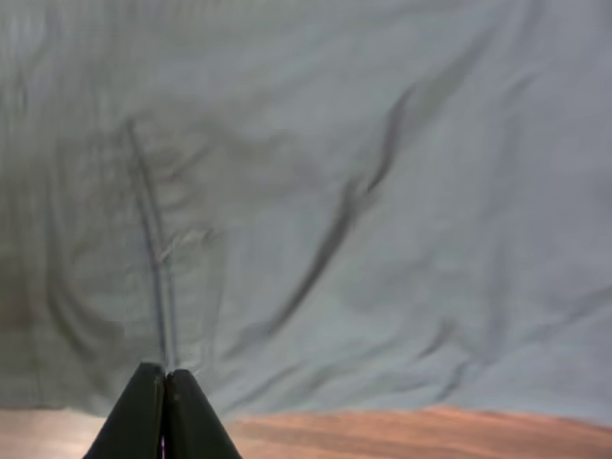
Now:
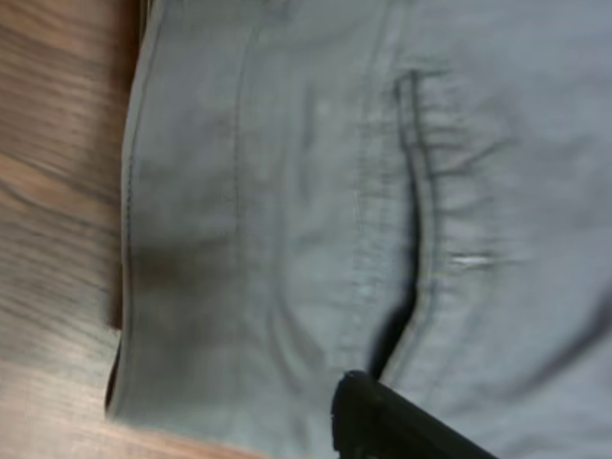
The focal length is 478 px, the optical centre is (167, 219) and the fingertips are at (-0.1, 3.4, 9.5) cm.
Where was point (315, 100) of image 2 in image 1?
[62, 154]
